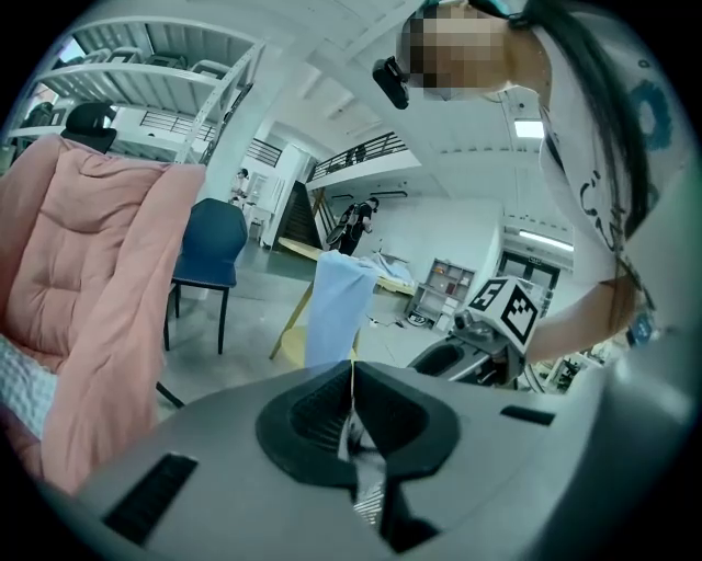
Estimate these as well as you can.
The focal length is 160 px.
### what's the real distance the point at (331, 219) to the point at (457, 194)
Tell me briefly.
Approximately 11 feet.

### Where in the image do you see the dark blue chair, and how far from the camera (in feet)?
(208, 247), 3 feet

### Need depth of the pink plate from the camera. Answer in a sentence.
The camera can't see the pink plate from here.

